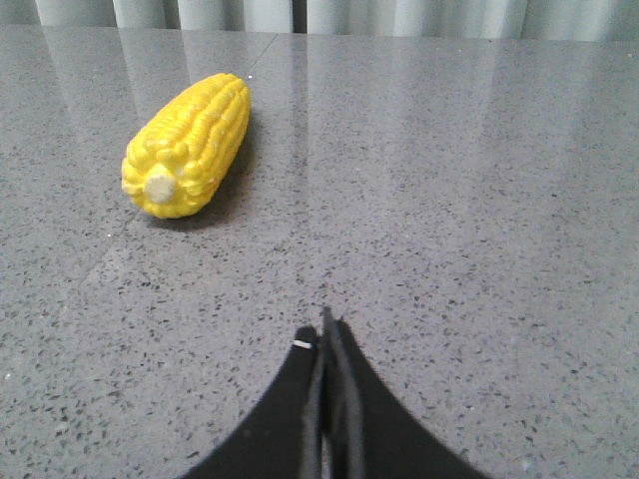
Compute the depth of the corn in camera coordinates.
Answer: About 242 millimetres
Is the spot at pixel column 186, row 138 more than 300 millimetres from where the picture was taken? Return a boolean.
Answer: False
